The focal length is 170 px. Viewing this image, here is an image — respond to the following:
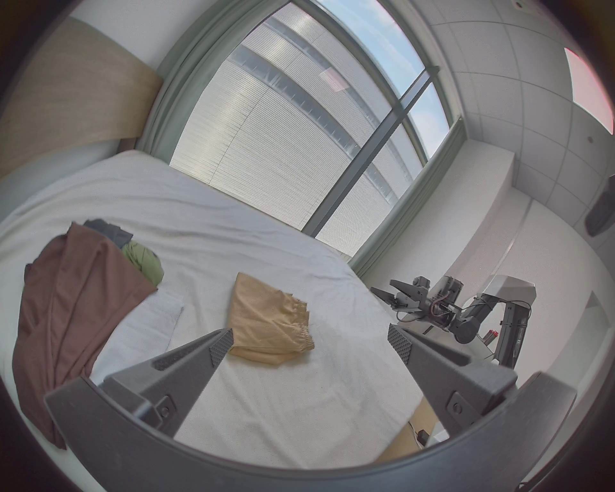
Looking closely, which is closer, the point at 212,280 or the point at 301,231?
the point at 212,280

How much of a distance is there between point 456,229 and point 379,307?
4.786 ft

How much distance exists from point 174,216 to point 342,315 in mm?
825

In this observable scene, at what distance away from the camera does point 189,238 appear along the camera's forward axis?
49.7 centimetres

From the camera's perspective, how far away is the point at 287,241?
1096 millimetres

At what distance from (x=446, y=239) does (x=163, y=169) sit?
2.673 m

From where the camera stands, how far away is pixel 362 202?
5.550ft

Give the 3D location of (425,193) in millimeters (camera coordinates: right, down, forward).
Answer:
(1535, -679, 1815)

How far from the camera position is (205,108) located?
814 mm

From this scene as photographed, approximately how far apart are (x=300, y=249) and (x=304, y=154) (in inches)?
32.18

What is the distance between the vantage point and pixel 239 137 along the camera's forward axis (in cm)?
102.8

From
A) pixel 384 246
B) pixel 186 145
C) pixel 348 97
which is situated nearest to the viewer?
pixel 186 145

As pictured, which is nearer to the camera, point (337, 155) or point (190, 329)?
point (190, 329)

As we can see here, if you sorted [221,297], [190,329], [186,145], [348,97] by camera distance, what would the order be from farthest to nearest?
[348,97] → [186,145] → [221,297] → [190,329]

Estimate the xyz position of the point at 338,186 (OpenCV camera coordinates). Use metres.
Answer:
(0.308, -0.579, 1.548)

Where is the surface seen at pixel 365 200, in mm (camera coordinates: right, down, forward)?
(625, -486, 1690)

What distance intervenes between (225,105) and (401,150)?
175.4cm

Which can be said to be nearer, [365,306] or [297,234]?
[365,306]

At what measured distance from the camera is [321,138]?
127.0cm

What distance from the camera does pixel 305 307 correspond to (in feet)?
1.726

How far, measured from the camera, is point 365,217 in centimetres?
181.4

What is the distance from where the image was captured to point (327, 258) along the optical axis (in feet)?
4.495

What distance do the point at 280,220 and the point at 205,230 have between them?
100.3 cm
